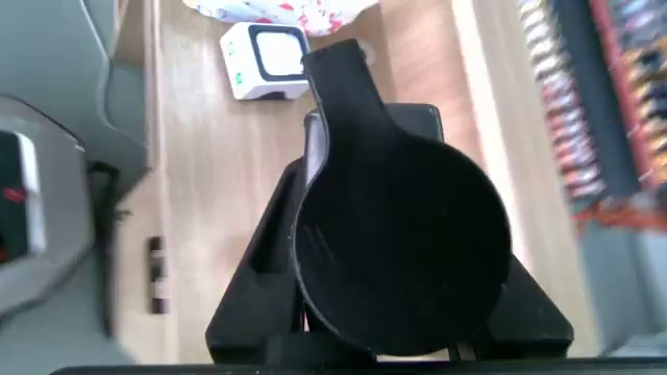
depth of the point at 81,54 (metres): 0.973
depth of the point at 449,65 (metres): 0.627
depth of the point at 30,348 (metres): 0.788
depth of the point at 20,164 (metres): 0.678
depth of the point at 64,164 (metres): 0.707
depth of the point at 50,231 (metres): 0.674
